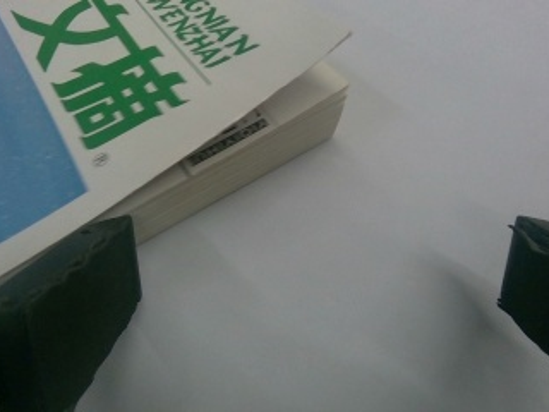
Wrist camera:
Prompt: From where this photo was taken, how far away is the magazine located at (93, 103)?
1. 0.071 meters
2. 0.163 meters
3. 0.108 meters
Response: 3.

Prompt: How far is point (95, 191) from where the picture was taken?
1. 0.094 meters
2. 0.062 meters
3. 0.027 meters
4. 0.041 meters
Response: 1.

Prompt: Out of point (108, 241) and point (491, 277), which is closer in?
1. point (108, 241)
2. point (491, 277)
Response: 1.

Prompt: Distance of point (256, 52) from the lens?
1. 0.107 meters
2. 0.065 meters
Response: 1.

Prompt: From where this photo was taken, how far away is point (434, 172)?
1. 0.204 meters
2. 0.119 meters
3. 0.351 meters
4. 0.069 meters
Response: 2.

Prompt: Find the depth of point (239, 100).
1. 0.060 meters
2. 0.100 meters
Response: 2.

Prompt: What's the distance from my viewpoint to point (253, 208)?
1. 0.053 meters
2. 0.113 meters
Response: 2.

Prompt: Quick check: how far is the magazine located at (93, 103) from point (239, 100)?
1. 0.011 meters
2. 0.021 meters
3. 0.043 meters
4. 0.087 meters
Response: 3.

